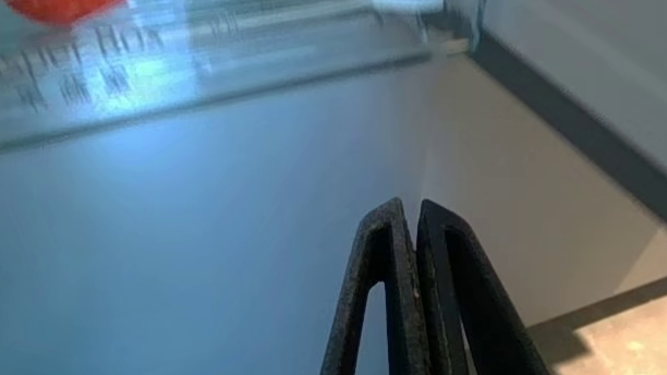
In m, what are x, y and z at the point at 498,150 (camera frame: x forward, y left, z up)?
(0.811, -0.187, 0.042)

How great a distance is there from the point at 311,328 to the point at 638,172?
1.664 feet

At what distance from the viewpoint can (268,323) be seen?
773mm

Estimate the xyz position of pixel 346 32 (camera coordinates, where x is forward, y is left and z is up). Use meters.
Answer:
(0.412, -0.007, 0.088)

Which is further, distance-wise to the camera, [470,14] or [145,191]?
[145,191]

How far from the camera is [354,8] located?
0.420m

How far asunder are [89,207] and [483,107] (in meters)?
0.401

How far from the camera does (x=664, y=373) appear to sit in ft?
3.962

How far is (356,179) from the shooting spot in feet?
2.276

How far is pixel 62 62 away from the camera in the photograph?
370 millimetres

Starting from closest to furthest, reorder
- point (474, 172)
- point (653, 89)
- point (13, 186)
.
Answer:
point (653, 89), point (13, 186), point (474, 172)

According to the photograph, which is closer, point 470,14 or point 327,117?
point 470,14

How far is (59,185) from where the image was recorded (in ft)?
1.872

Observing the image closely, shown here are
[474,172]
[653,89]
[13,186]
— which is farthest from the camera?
[474,172]

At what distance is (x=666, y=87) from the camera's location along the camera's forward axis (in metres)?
0.326

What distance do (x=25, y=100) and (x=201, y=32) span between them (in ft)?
0.317

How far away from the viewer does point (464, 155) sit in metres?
0.790

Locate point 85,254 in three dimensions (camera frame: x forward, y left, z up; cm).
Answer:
(62.2, 21.6, -5.8)

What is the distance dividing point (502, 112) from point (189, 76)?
46.3 centimetres

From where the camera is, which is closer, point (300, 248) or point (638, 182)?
point (638, 182)

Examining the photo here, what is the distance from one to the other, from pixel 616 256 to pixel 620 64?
84.6 cm

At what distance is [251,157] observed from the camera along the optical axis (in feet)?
2.061

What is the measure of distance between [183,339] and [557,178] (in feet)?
1.652
